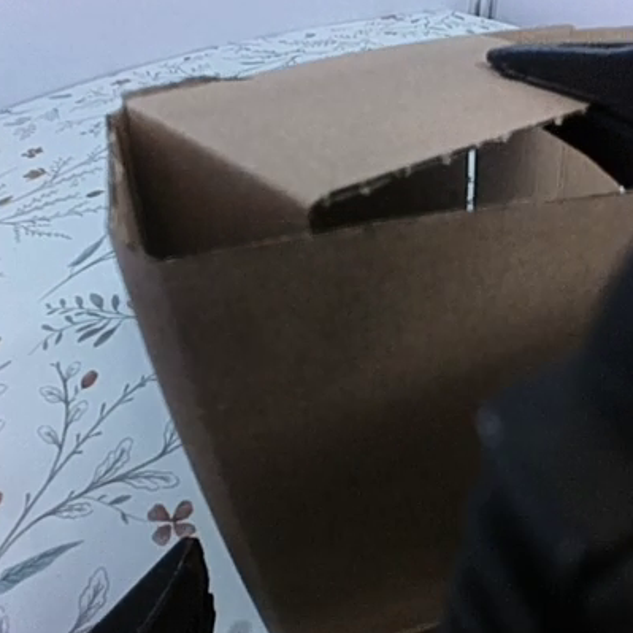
The camera is separated from the box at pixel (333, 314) by 2 in.
